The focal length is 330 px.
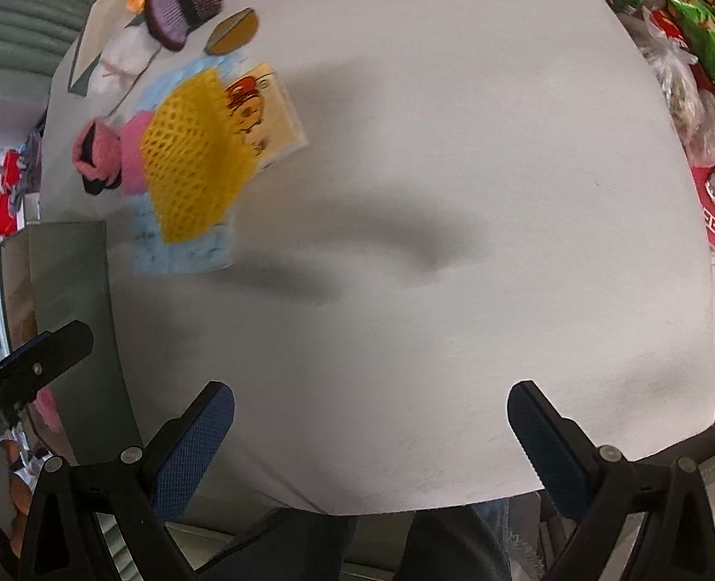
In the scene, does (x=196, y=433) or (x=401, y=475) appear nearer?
(x=196, y=433)

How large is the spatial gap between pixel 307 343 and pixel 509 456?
16.4cm

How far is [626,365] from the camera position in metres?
0.161

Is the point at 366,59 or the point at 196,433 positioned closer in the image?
the point at 196,433

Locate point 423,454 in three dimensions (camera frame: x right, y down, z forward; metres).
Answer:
(0.045, 0.116, 0.207)

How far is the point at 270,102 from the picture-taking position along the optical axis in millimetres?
180

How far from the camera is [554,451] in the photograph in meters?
0.069

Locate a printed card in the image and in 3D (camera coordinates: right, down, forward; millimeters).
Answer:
[266, 109], at (-59, -116, 181)

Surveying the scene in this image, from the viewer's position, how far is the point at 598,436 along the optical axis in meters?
0.170

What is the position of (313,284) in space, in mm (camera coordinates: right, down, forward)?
(-29, -4, 212)

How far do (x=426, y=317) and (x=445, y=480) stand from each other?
125 mm

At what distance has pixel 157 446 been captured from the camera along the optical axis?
0.069 meters

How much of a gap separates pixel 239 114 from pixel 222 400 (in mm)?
178

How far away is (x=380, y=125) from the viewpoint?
18.7cm

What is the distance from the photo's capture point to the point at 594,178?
155 millimetres

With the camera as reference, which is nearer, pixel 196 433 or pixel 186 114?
pixel 196 433

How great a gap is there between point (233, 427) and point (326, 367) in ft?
0.374

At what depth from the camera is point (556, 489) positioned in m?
0.064
